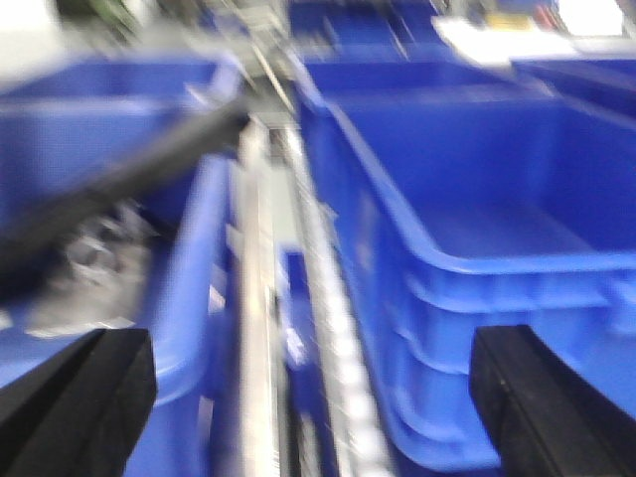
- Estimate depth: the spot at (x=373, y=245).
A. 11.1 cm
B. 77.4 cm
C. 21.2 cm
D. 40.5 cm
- D.
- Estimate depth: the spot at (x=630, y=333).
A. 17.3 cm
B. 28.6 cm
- B.
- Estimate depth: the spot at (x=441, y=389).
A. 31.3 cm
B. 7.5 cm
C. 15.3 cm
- A.
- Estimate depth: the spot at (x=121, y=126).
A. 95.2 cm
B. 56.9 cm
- B.
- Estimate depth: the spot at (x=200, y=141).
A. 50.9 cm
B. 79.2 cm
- A.
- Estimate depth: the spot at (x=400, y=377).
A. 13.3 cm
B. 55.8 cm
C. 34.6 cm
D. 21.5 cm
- C.
